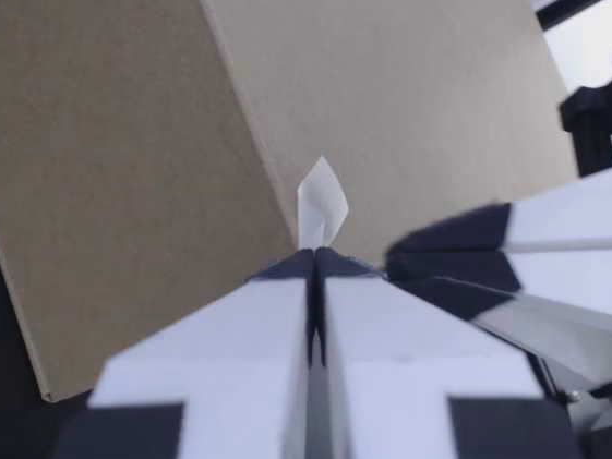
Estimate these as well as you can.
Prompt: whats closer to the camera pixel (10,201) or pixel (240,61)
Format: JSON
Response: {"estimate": "pixel (240,61)"}

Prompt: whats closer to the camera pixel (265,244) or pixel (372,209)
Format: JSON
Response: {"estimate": "pixel (265,244)"}

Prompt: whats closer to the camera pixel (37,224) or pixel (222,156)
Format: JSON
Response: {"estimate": "pixel (222,156)"}

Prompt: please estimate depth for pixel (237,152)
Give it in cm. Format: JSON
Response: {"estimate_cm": 18.3}

